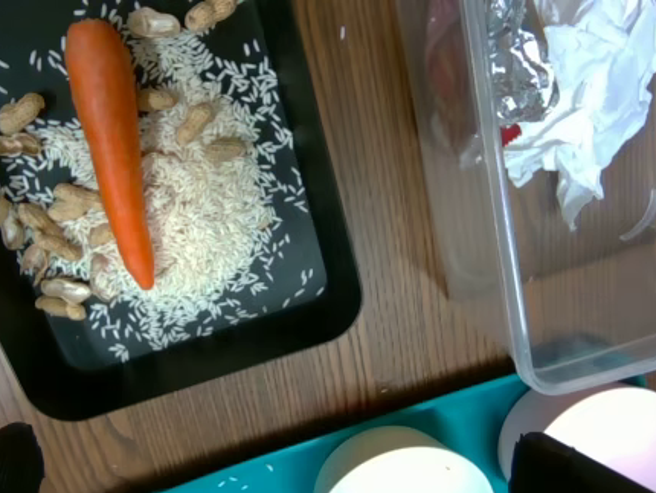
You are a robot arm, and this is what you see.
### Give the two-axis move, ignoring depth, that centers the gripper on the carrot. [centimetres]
Left: 8.2 cm, up: 6.3 cm.

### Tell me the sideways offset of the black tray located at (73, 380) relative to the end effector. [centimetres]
Left: 12.0 cm.

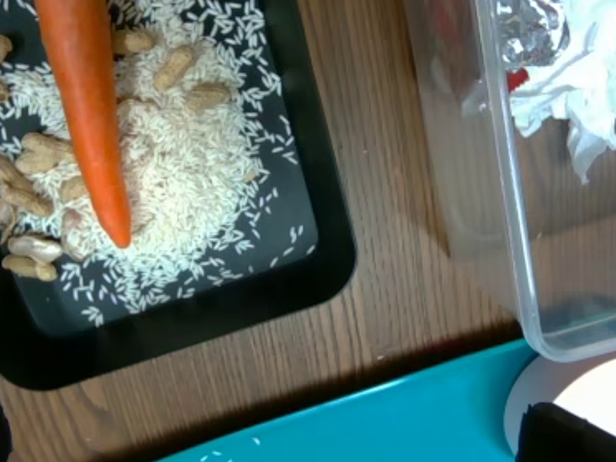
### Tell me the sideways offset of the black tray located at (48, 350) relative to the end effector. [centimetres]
Left: 11.7 cm.

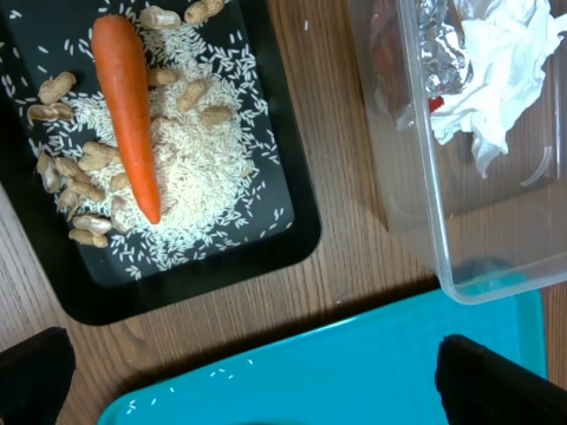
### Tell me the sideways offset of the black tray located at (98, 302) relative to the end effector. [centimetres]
Left: 11.8 cm.

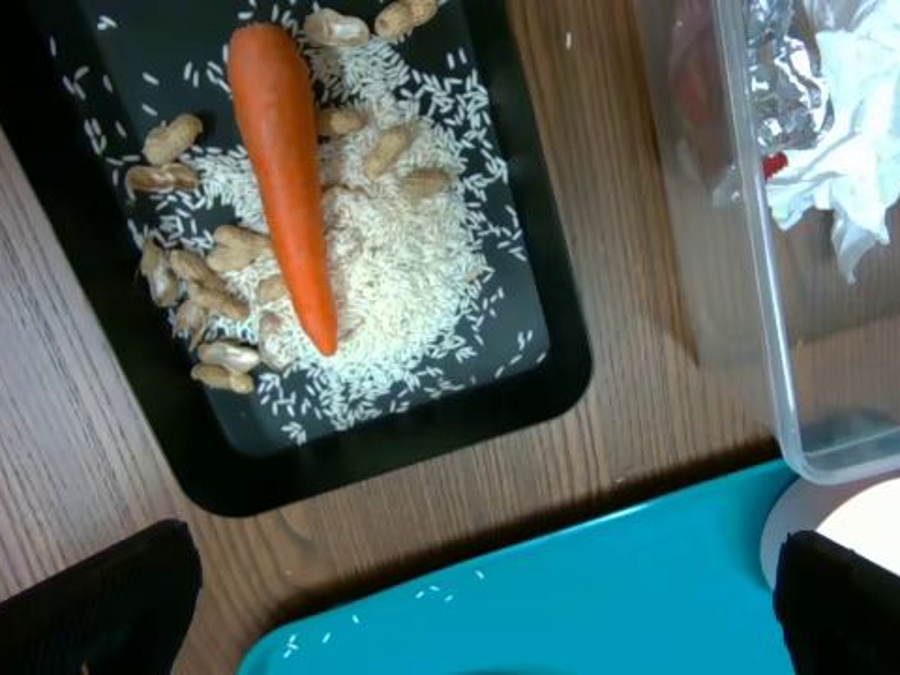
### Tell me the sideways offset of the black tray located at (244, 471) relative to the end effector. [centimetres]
Left: 11.7 cm.

